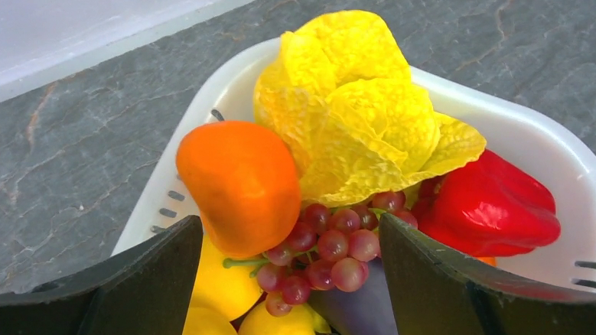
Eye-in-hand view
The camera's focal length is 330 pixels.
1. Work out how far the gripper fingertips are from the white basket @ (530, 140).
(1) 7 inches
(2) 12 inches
1
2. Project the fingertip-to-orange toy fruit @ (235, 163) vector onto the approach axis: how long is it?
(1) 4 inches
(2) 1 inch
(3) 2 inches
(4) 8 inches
2
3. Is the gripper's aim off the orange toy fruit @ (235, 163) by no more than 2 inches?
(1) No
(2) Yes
2
